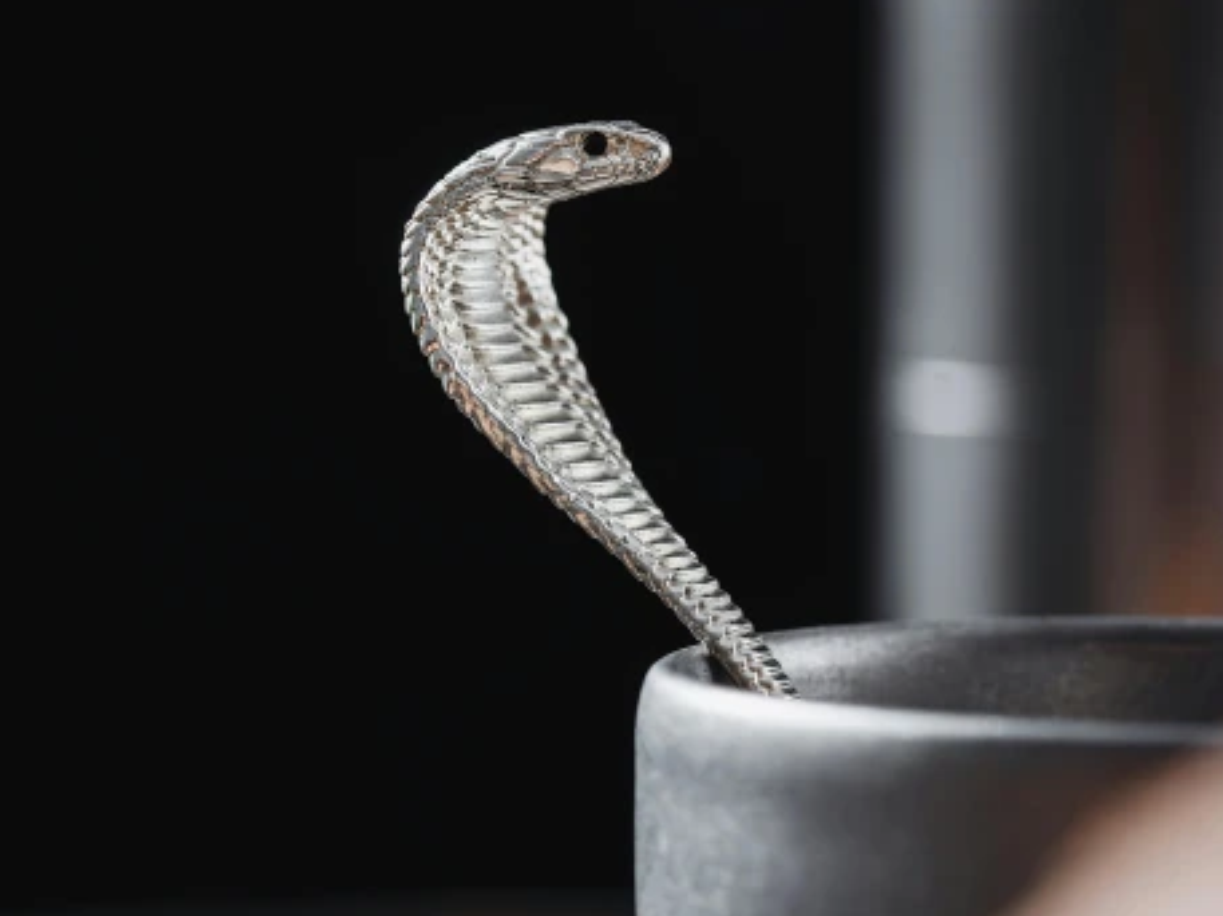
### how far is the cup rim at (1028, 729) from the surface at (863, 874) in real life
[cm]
around 2.1cm

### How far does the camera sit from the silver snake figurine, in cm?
around 47.0cm

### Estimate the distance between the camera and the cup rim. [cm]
around 41.2cm

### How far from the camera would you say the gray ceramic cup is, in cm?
around 41.8cm

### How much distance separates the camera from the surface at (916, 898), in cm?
around 41.7cm

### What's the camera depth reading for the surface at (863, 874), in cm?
around 41.8cm

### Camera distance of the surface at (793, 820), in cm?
around 42.2cm

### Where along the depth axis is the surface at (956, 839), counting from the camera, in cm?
around 41.4cm

